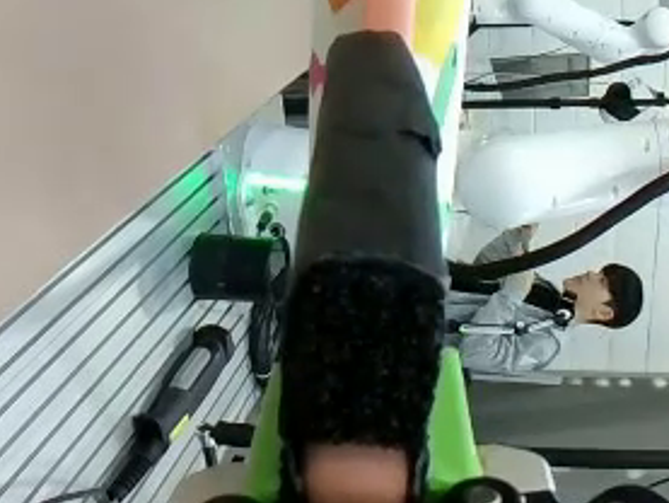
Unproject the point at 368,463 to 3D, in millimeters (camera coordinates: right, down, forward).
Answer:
(4, 27, 108)

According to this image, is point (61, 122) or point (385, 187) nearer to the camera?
point (385, 187)

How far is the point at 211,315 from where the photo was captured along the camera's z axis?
1060mm

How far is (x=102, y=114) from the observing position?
1.699 ft

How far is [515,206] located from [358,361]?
0.924m

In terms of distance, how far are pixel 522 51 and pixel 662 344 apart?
2.209 metres

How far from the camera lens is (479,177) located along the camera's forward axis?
101.7 cm

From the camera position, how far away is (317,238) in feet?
0.349

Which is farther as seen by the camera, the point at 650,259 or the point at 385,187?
the point at 650,259

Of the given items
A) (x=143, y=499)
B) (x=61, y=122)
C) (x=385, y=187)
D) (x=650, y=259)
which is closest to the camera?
(x=385, y=187)

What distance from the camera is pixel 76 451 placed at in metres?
0.759

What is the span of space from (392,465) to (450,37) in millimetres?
140

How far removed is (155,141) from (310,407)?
51.0 centimetres

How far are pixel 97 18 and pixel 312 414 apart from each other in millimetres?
450

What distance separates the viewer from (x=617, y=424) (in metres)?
4.281

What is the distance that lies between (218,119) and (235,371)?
0.479 metres

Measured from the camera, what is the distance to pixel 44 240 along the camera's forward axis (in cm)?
46.6

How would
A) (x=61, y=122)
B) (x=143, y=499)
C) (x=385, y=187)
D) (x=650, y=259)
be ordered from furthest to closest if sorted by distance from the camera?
(x=650, y=259) > (x=143, y=499) > (x=61, y=122) > (x=385, y=187)

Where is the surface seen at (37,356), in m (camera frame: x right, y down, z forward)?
(-0.249, 0.090, 0.701)

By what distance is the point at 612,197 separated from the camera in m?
1.012

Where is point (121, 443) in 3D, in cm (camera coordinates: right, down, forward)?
(-21.3, 19.4, 84.4)

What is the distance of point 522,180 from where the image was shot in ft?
3.264
